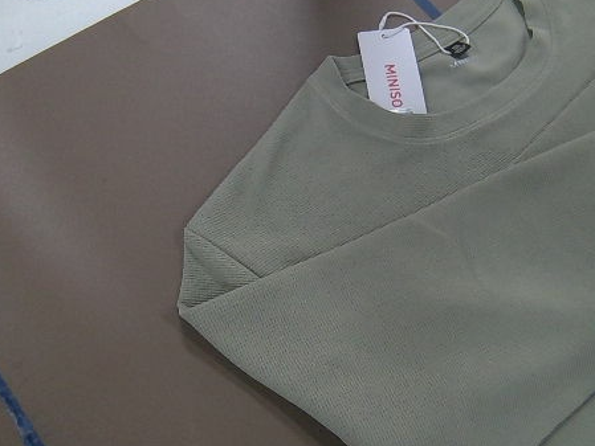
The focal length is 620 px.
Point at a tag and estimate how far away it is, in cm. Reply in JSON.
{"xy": [391, 66], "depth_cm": 45.9}
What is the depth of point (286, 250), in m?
0.404
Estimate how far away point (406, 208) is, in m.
0.422
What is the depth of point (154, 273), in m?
0.393
